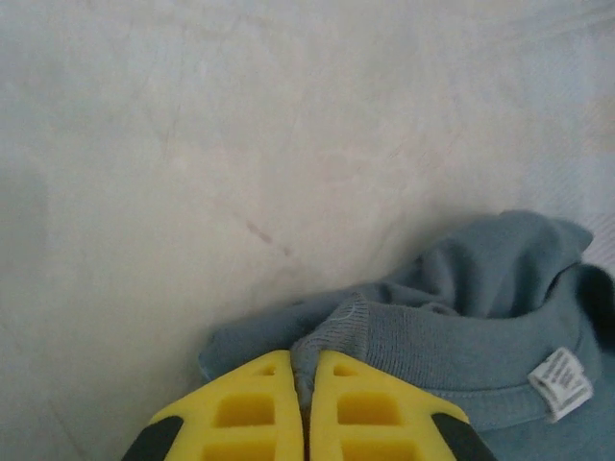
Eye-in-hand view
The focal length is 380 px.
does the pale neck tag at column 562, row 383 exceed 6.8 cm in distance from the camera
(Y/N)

Y

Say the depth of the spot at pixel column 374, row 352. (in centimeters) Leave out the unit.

10.2

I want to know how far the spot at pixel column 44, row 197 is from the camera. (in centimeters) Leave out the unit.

7.1

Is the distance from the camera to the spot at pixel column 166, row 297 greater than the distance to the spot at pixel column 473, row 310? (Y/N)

N

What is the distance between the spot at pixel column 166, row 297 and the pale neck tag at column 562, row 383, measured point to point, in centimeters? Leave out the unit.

13.0

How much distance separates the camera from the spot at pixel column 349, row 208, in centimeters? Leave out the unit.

12.8

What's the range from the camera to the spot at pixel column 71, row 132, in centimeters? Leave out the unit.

7.4

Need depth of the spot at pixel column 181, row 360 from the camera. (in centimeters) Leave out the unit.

9.0

